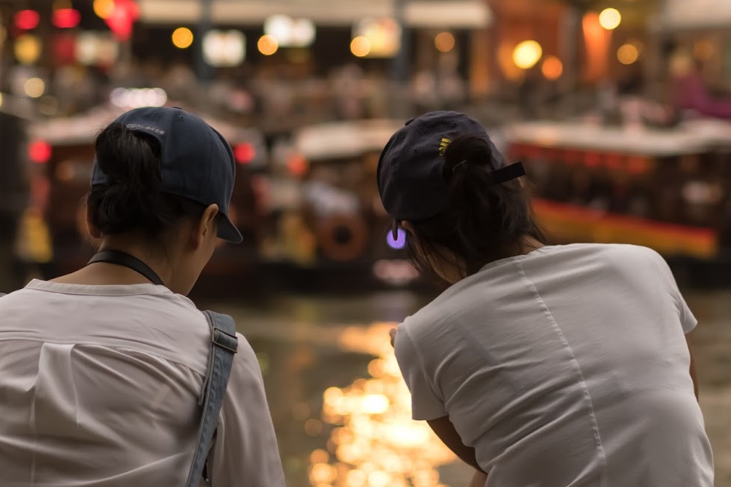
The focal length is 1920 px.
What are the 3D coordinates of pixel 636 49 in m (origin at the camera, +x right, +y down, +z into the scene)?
(8.63, -6.20, 60.82)

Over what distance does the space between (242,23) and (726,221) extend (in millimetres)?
24565

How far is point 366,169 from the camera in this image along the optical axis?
22.3 metres

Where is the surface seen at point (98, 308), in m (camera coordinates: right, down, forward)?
(-0.49, 0.12, 3.51)

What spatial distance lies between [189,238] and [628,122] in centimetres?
2189

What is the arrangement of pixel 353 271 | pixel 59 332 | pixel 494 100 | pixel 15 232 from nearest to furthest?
pixel 59 332
pixel 353 271
pixel 15 232
pixel 494 100

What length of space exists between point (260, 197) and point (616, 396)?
18.3 m

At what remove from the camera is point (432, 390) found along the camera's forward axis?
13.1 feet

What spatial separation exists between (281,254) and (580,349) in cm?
1876

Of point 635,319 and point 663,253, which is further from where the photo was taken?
point 663,253

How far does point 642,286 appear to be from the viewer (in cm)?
388

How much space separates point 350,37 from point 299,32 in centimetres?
168

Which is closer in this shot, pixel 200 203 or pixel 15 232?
pixel 200 203

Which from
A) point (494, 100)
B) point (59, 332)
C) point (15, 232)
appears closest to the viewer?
point (59, 332)

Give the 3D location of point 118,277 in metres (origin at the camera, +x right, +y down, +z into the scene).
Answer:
(-0.46, 0.06, 3.62)

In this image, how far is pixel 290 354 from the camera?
17.4 meters

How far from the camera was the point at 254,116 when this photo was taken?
3813 centimetres

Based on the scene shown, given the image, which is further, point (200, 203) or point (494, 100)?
point (494, 100)

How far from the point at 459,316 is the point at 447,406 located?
0.21 metres

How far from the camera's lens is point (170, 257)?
3691 millimetres

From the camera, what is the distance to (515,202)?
13.1 ft

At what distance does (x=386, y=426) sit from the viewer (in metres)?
13.9

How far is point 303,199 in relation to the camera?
22447 mm
